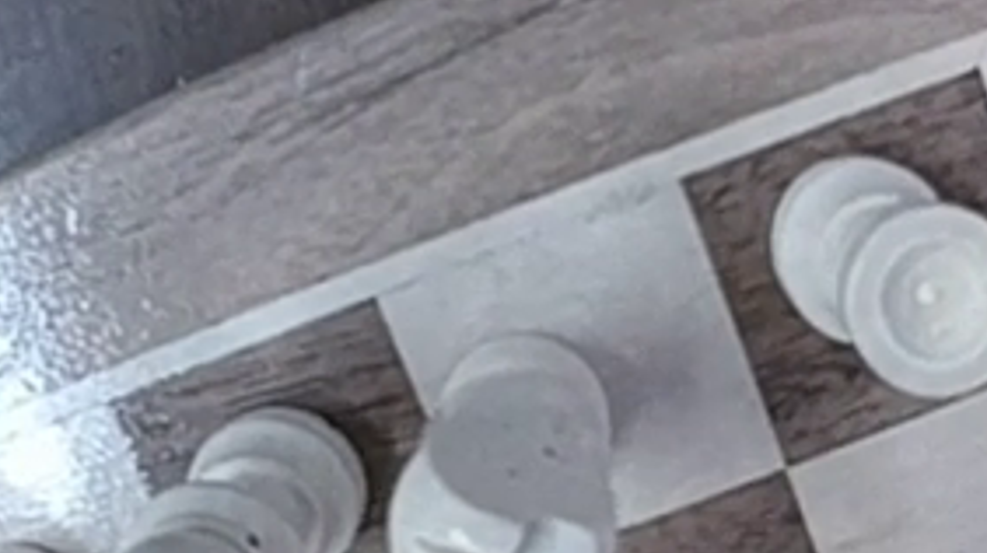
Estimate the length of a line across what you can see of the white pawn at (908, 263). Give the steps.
Physical size: about 1.1 cm
Edge pixels: (851, 340), (950, 209)
Apparent size = sqrt((950 - 851)^2 + (340 - 209)^2) = 164 px
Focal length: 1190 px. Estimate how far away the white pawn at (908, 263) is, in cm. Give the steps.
Distance = focal length * physical size / apparent size = 1190 * 1.1 / 164 = 8.0 cm
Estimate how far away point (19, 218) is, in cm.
10.8
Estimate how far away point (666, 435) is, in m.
0.113
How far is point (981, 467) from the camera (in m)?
0.114
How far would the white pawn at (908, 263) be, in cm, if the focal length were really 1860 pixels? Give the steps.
Distance = focal length * physical size / apparent size = 1860 * 1.1 / 164 = 12.5 cm
